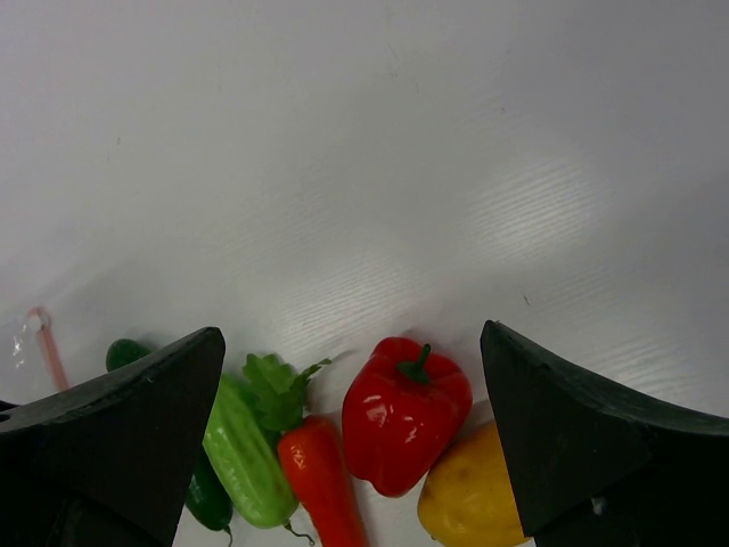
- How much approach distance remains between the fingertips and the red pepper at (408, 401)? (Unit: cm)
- 3.0 cm
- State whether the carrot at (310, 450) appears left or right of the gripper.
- Left
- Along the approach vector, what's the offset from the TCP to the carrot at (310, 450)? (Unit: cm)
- 2.7 cm
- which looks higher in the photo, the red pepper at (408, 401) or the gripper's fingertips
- The gripper's fingertips
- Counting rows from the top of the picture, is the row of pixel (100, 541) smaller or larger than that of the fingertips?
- Larger
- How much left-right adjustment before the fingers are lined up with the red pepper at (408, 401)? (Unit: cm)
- Right by 2.9 cm
